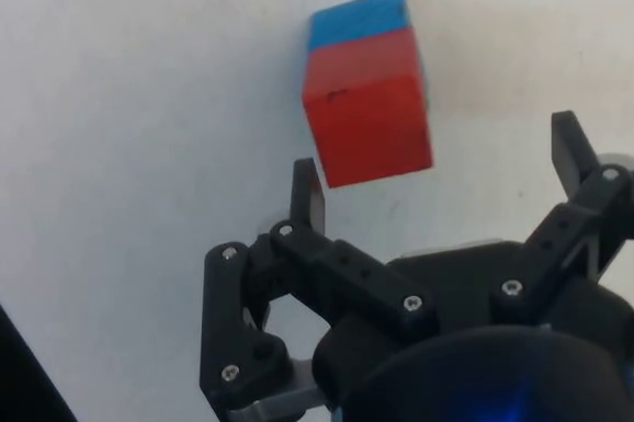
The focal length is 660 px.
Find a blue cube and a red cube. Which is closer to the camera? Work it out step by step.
Blue cube: at (361, 18), depth ≈ 33.0 cm
Red cube: at (368, 106), depth ≈ 28.1 cm
Depths: 28.1 < 33.0
Answer: red cube
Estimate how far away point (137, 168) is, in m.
0.424
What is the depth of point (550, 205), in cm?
42.9
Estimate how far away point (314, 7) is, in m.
0.355
